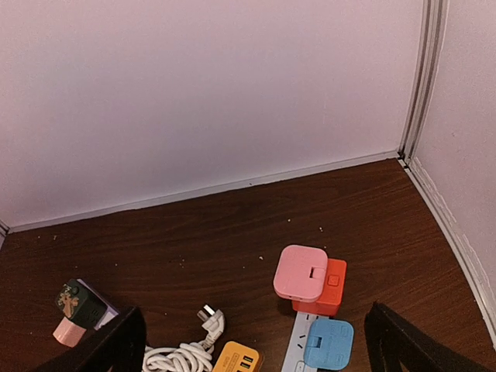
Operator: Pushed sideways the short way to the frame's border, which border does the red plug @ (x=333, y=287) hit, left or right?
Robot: Right.
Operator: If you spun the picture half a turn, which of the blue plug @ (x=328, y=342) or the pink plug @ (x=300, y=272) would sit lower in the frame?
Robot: The pink plug.
